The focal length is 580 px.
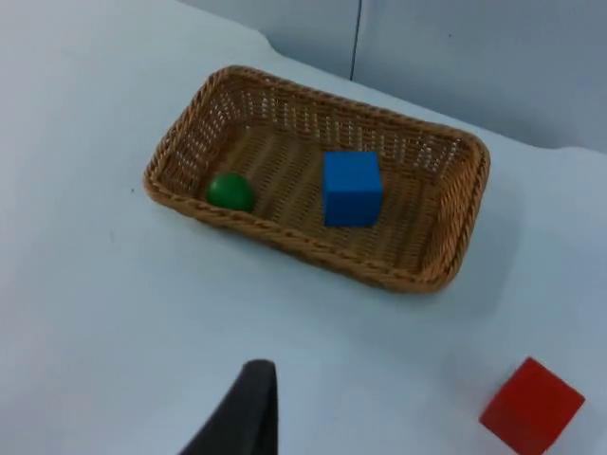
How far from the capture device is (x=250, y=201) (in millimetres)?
533

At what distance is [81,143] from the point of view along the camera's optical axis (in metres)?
0.626

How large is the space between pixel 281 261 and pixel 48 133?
30.4 cm

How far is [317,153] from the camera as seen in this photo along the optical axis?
60.9 centimetres

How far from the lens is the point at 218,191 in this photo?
525mm

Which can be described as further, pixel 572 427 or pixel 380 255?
pixel 380 255

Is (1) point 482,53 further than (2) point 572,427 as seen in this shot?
Yes

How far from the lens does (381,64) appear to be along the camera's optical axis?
0.706 m

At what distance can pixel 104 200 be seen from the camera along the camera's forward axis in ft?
1.901

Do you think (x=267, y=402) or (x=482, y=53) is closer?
(x=267, y=402)

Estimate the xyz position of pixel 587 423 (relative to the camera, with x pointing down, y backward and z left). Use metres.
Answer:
(0.141, -0.457, -0.223)

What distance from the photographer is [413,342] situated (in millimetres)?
495

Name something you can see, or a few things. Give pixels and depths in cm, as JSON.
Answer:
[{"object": "red cube", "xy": [532, 404], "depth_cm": 41.5}]

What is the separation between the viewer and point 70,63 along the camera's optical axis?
708mm

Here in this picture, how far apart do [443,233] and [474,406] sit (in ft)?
0.501

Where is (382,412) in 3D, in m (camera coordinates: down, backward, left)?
(0.133, -0.456, -0.063)

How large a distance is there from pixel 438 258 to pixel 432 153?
0.137 m

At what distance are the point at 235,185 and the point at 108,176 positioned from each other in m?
0.157
